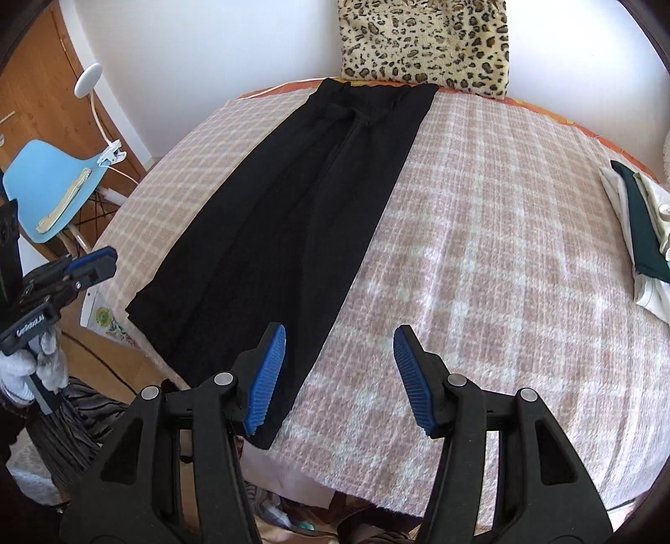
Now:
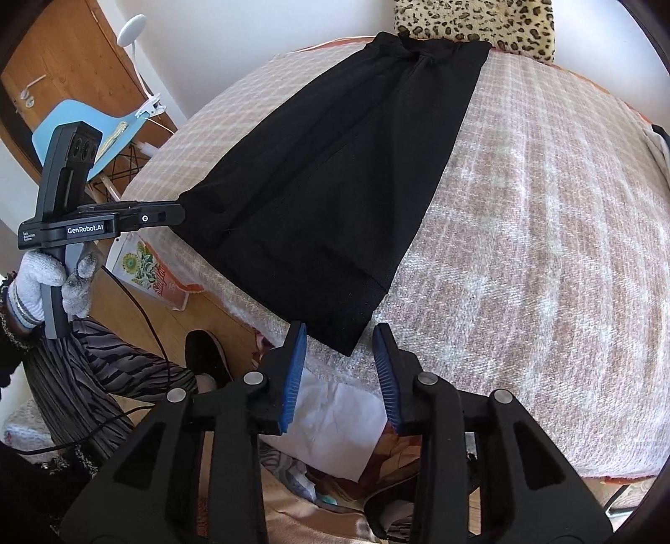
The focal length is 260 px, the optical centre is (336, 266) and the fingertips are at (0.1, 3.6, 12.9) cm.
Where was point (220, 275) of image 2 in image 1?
[178, 375]
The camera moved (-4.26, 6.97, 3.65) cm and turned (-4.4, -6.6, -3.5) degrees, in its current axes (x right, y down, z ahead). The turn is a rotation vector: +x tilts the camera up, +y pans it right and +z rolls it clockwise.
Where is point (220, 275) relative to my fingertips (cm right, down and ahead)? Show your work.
In image 1: (178, 375)
Lens distortion: too large to triangulate
Estimated depth ~ 17.9 cm
Right of the camera ~ -8.6 cm
Down from the camera ~ 0.7 cm
From the fingertips = (right, down, depth) - fingertips = (-8.6, 0.7, 17.9) - (0.1, 3.6, 12.9) = (-8.7, -2.9, 5.0) cm
Is that point where the fingertips would close? no
